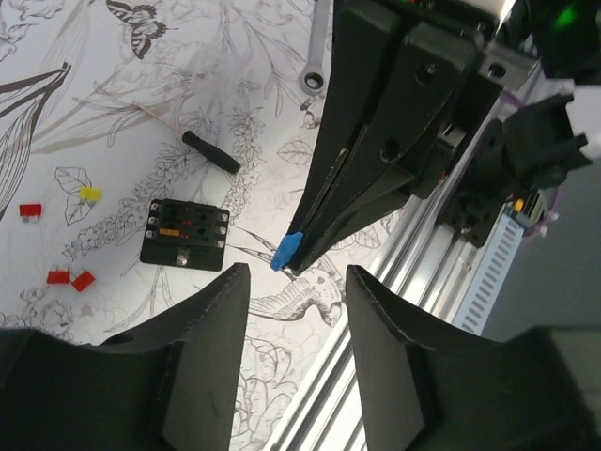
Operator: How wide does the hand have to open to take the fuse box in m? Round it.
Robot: about 0.08 metres
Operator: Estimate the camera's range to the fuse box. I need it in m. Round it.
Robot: about 0.38 metres
